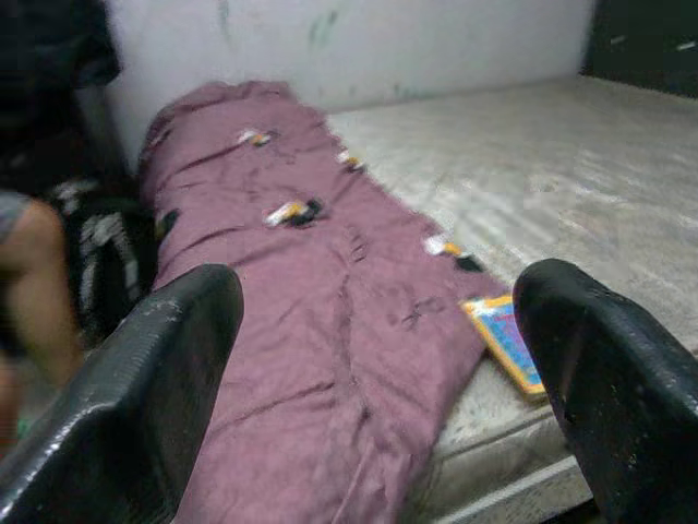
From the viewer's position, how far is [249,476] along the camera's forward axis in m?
0.426

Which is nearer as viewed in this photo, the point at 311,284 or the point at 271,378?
the point at 271,378

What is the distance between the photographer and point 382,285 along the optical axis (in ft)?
2.104

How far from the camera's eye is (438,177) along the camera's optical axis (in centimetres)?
106.5

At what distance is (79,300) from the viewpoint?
1112 millimetres

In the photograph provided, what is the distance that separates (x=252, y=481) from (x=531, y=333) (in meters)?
0.401

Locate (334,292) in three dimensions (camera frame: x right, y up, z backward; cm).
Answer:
(-2.6, -4.5, -65.8)

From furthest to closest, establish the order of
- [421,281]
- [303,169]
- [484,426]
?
[303,169] → [421,281] → [484,426]

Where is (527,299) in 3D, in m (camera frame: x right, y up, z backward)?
(0.037, -0.008, -0.095)

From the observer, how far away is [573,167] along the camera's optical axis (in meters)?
1.083

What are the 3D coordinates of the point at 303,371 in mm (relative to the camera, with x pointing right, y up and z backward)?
(-58, -133, -538)

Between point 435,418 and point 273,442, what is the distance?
0.166 meters

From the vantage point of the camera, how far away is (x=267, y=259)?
0.761 m

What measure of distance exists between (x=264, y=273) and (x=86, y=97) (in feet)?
2.220

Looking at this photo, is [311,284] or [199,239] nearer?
[311,284]

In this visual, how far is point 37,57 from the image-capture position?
0.914 metres

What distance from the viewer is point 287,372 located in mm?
541

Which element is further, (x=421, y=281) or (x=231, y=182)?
(x=231, y=182)

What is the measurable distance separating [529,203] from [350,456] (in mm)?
709

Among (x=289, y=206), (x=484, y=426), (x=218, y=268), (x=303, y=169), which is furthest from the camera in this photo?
(x=303, y=169)

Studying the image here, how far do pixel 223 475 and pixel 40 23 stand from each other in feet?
3.194

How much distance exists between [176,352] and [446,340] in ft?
1.568

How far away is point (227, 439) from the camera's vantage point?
472 mm
